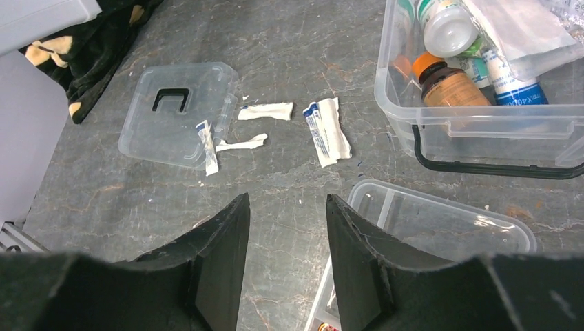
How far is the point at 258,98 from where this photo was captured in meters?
0.43

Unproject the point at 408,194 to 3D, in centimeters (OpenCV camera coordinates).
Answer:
(11.1, 2.7, 28.0)

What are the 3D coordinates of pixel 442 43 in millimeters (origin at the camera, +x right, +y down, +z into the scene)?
(143, -116, 279)

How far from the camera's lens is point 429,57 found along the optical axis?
294 millimetres

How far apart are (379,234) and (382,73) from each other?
0.16 metres

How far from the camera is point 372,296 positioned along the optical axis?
0.07 meters

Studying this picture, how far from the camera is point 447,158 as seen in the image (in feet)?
0.97

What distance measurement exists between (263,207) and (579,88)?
1.107ft

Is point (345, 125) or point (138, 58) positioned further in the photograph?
point (138, 58)

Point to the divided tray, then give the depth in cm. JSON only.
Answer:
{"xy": [447, 220], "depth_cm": 28.4}

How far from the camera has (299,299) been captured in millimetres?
330

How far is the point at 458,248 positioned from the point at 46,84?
889 millimetres

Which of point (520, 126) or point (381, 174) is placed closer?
point (520, 126)

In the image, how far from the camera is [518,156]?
0.27 m

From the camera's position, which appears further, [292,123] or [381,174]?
[292,123]

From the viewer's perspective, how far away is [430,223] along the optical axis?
290 mm

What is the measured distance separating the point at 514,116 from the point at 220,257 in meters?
0.19

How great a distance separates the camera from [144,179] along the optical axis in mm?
501
